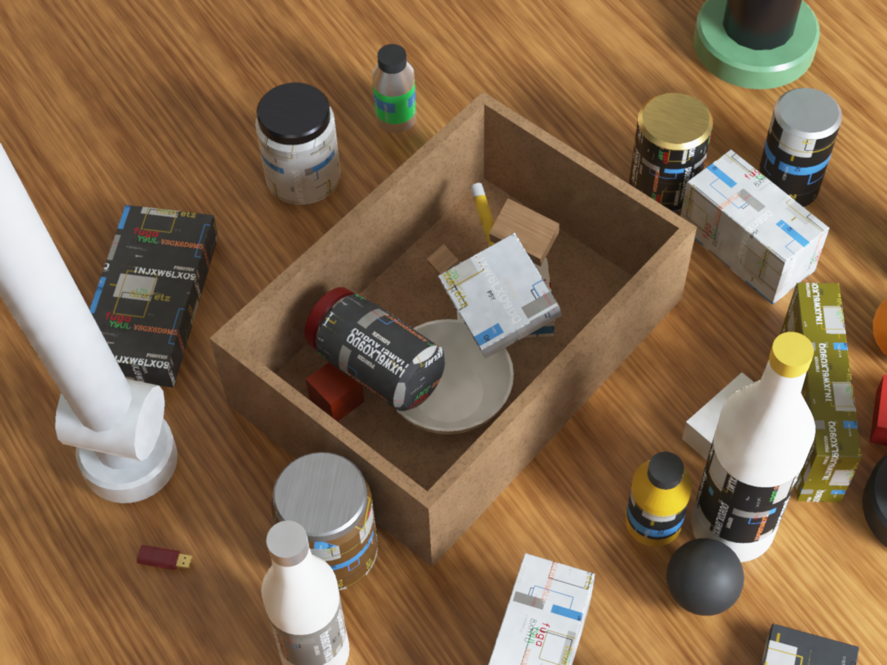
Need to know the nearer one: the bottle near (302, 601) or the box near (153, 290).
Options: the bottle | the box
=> the bottle
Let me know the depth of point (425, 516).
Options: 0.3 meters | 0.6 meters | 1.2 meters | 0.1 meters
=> 1.2 meters
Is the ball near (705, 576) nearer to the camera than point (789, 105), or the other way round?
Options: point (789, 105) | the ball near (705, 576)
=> the ball near (705, 576)
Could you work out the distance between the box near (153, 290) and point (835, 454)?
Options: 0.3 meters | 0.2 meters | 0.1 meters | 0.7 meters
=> 0.7 meters
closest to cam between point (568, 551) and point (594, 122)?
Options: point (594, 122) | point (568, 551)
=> point (568, 551)
